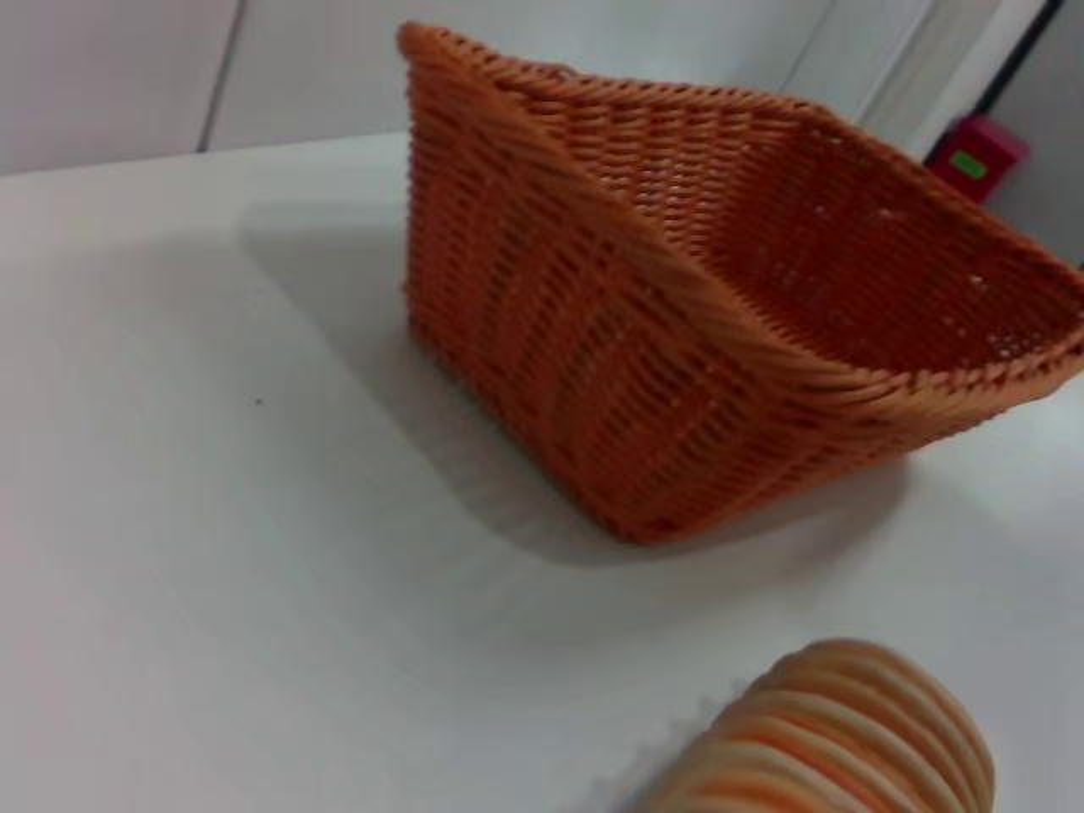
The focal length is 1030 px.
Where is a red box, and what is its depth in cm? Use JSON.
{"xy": [974, 156], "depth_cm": 249.5}
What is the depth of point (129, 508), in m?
0.252
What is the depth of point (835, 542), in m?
0.379
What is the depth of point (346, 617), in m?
0.252
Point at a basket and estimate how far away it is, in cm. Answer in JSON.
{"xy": [559, 339], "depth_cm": 30.1}
